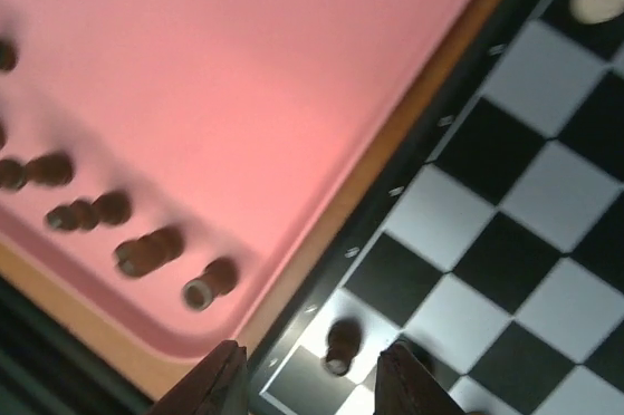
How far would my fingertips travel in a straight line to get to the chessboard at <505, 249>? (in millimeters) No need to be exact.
Roughly 110 mm.
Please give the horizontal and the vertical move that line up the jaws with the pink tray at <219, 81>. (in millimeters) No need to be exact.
45 mm left, 39 mm up.
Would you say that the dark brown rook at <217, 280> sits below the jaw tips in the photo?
No.
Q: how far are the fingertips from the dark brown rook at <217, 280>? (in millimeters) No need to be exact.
Roughly 110 mm.
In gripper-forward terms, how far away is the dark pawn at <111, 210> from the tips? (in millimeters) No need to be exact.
Roughly 111 mm.
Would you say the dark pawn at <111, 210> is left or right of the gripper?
Left.
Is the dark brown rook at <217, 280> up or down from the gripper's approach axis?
Down.
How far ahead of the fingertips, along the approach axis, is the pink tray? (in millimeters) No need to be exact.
Roughly 134 mm.
